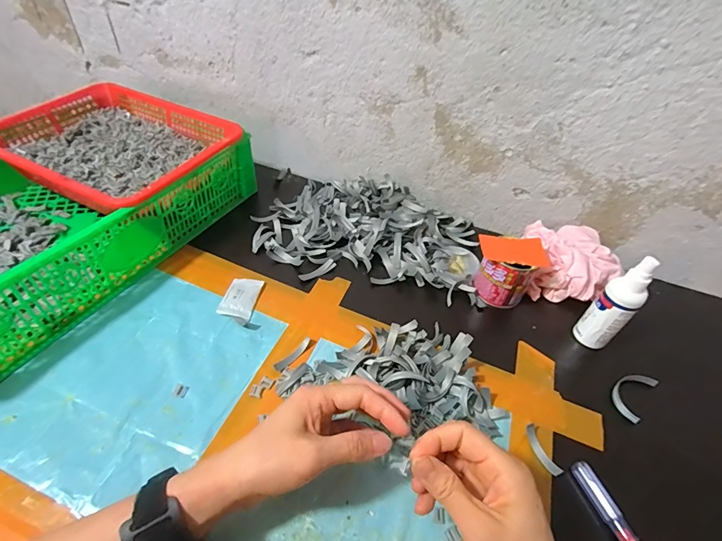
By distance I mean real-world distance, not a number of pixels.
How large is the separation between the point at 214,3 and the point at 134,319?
18.88 inches

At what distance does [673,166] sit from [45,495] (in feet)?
2.45

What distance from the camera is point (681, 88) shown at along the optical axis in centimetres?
44.5

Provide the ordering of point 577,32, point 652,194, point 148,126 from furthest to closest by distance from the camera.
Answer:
1. point 148,126
2. point 652,194
3. point 577,32

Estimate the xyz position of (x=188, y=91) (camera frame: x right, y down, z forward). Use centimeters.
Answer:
(-30.9, -31.9, 69.3)

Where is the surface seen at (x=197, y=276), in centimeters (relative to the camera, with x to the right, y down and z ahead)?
(-21.6, 0.9, 50.5)

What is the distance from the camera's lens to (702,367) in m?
0.49

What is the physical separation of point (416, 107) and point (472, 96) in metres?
0.08

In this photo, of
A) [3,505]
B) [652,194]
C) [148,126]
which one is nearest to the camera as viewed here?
[3,505]

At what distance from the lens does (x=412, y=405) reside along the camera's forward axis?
38.3 cm

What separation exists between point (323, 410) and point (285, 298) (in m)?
0.23

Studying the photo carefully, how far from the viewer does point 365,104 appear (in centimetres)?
58.9

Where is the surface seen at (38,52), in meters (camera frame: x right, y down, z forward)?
(-0.632, -0.426, 0.754)

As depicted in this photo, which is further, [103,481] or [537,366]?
[537,366]

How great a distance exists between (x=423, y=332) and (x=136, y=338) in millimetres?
328

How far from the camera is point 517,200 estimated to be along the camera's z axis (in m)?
0.59

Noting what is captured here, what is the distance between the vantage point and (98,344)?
41.4cm

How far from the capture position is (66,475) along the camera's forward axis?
317 millimetres

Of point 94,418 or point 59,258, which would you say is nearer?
point 94,418

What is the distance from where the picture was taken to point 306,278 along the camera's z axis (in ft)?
1.69

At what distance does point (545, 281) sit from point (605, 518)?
27.6cm

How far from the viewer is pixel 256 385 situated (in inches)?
15.44

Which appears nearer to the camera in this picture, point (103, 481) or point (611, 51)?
point (103, 481)
